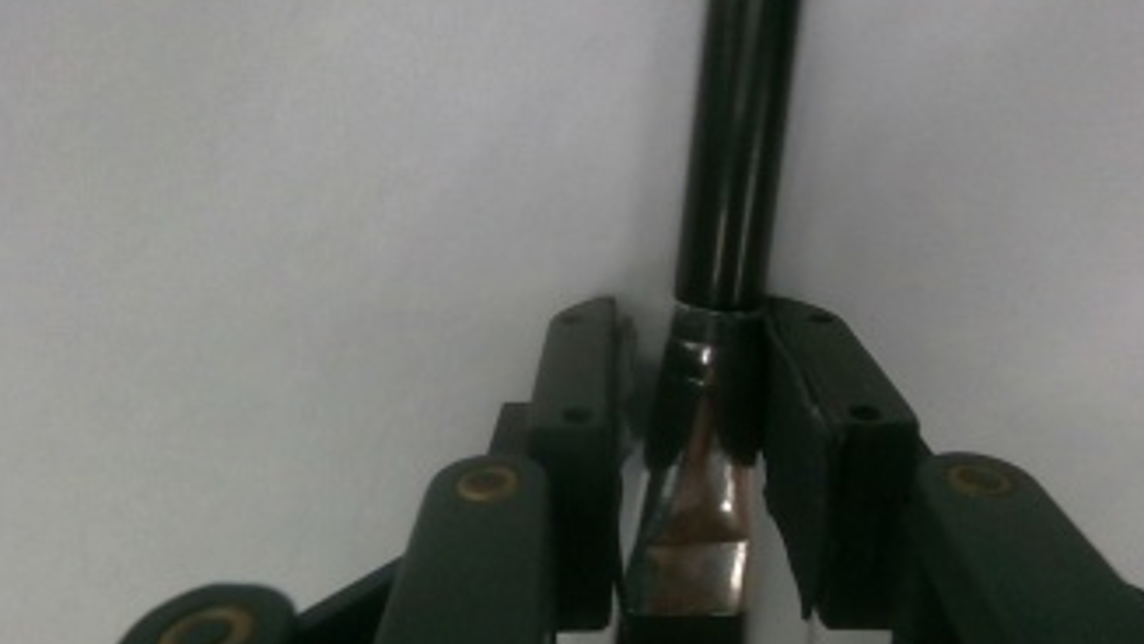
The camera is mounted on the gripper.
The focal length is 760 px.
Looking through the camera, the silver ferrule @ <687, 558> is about 8.9 cm away.
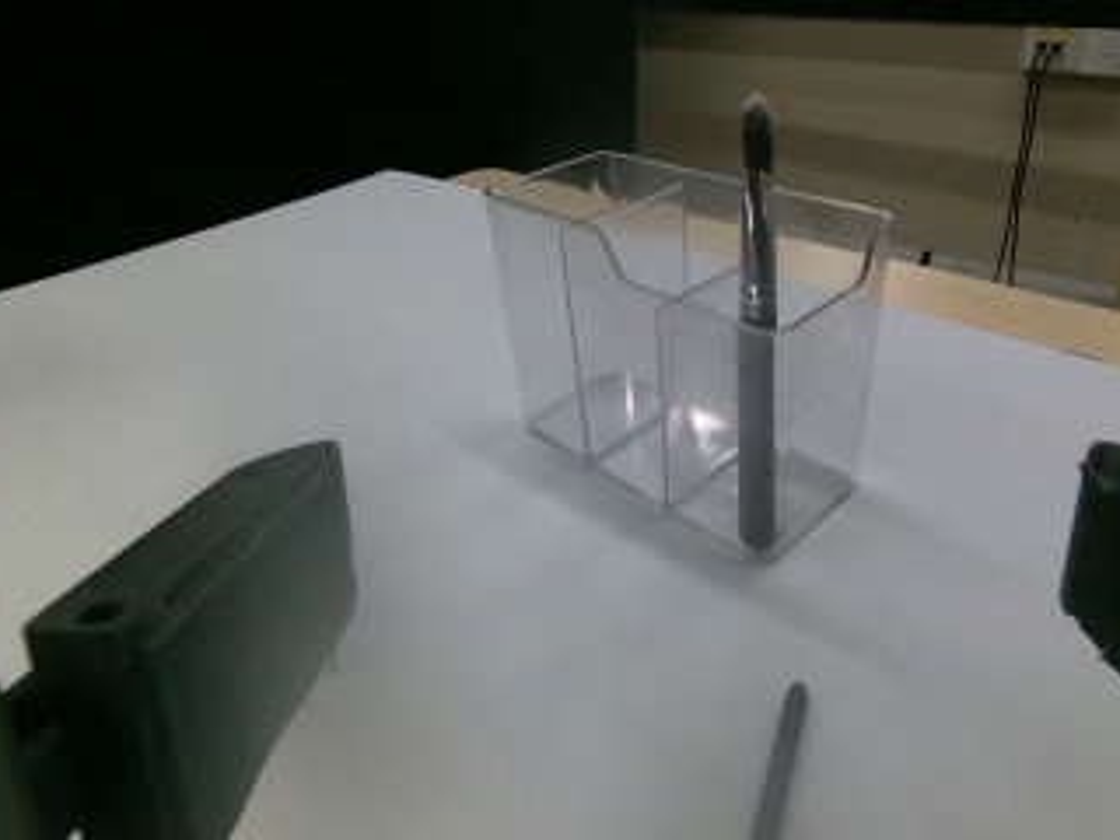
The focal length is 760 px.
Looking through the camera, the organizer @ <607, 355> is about 25.0 cm away.
